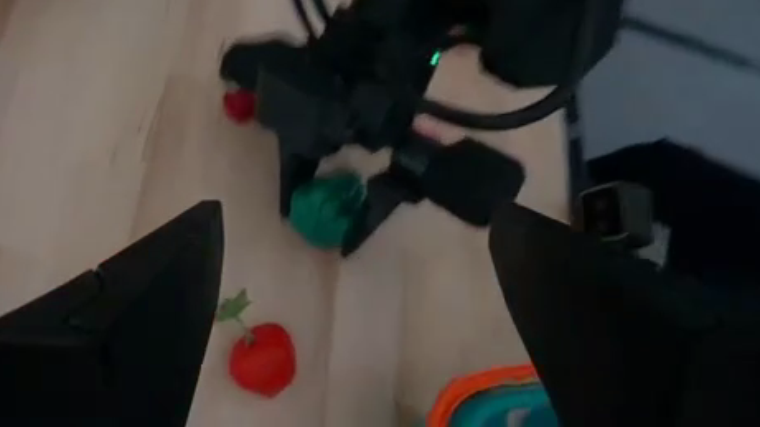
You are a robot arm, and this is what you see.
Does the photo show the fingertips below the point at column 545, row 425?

no

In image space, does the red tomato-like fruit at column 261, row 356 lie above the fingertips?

no

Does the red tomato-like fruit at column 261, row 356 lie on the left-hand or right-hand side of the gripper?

left

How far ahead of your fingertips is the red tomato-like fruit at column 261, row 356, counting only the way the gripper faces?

about 0.144 metres

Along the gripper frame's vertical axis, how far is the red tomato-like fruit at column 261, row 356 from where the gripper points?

0.163 metres down

